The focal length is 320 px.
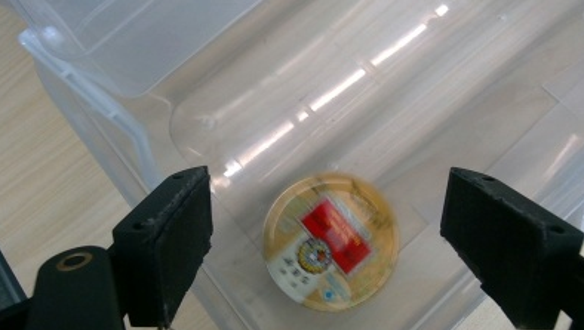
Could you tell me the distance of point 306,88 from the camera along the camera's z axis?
0.23 meters

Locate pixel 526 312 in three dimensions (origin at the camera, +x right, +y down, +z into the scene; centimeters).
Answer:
(5.1, 3.2, 6.7)

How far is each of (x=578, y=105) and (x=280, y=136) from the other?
0.20 meters

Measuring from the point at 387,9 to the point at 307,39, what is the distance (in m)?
0.06

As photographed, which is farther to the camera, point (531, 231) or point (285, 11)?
point (285, 11)

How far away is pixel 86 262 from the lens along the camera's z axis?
0.06 m

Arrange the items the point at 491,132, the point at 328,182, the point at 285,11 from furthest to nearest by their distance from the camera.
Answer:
the point at 285,11
the point at 491,132
the point at 328,182

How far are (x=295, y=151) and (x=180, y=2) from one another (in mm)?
149

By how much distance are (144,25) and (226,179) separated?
0.14 metres

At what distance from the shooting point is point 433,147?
0.21m

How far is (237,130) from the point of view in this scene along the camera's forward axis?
0.731ft

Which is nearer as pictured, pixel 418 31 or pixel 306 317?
pixel 306 317

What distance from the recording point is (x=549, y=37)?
0.22 m

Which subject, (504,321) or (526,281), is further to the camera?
(504,321)

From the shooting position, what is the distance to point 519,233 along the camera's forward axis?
6.9cm

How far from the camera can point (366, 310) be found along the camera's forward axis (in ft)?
0.63

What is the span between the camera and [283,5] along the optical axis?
23.9 cm

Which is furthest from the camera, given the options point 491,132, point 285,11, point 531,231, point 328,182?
point 285,11

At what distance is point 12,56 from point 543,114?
385mm

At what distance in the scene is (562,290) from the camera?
0.07 metres

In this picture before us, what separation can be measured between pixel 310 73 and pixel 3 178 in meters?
0.23

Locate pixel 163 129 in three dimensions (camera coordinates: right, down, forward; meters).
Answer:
(-0.090, -0.025, 0.227)

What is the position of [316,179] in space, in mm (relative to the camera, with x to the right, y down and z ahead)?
(14, 9, 187)
